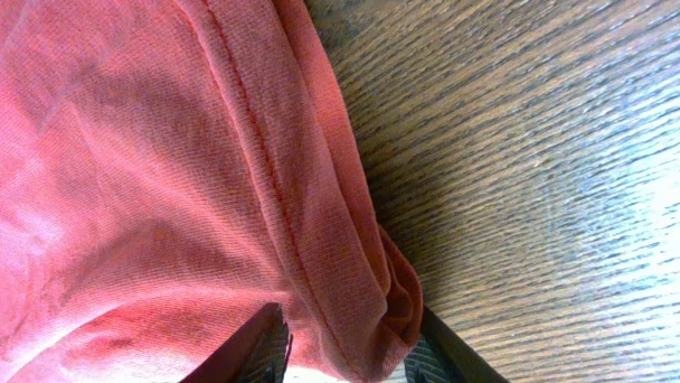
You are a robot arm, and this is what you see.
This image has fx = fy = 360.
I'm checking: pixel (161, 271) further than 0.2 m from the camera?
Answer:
No.
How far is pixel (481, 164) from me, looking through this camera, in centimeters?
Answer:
7.6 cm.
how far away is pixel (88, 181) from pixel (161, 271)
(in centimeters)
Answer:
3.8 cm.
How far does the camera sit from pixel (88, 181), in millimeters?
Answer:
111 mm.
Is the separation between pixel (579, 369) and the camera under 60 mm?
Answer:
No.
